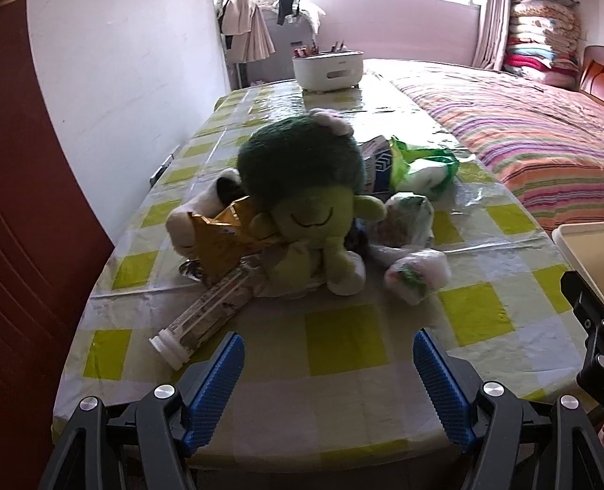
<question>what is distance of the checked tablecloth at pixel x=343, y=343 to the camera</question>
<answer>approximately 7.9 in</answer>
<question>Depth estimate for point x=398, y=24, please.</question>
<answer>approximately 79.2 in</answer>
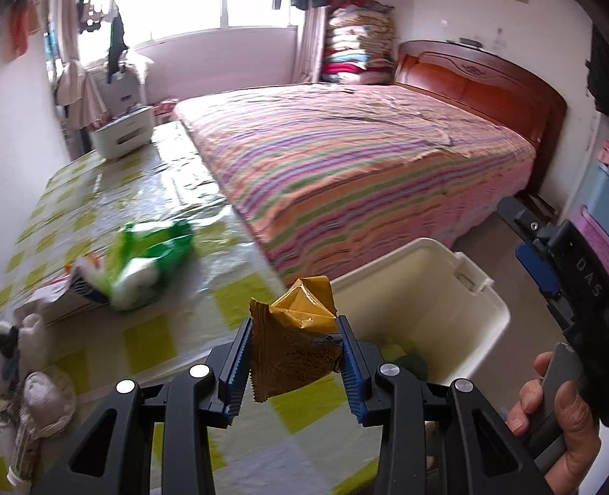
<question>what is distance of the white box at pixel x=123, y=130 to the camera</question>
<answer>approximately 20.8 in</answer>
<question>Depth estimate for the yellow cracker packet at pixel x=297, y=341, please.</question>
<answer>approximately 4.1 in</answer>
